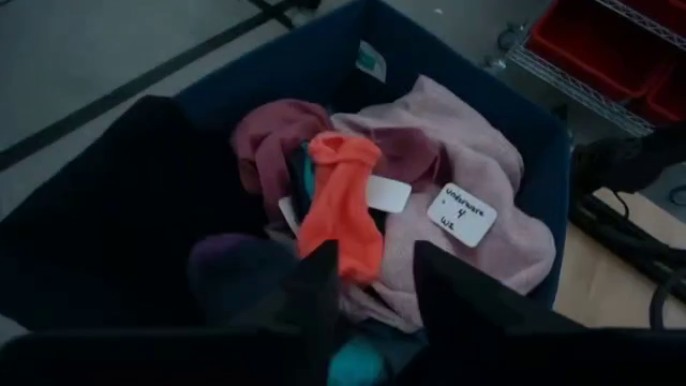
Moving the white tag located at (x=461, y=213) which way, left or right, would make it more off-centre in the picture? right
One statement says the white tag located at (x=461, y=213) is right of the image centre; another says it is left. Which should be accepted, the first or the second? the first
